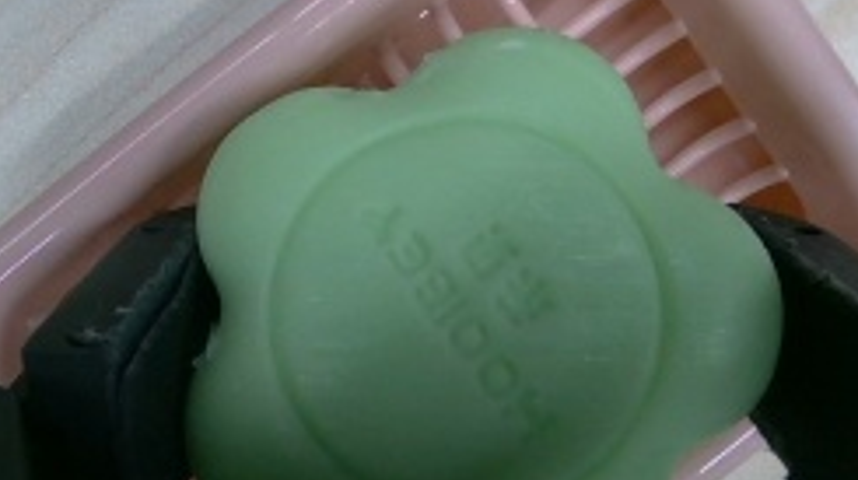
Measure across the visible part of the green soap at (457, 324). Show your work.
Actual size ~ 5.6 cm
Edge pixels: (223, 312), (775, 341)
Size in the image = sqrt((775 - 223)**2 + (341 - 312)**2) = 553 px
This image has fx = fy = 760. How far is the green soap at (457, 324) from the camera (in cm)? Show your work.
Depth = focal length * actual size / size in the image = 760 * 5.6 / 553 = 7.7 cm
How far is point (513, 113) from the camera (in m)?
0.073
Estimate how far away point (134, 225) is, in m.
0.088
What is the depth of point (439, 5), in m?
0.106
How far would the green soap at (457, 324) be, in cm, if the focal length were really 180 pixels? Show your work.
Depth = focal length * actual size / size in the image = 180 * 5.6 / 553 = 1.8 cm
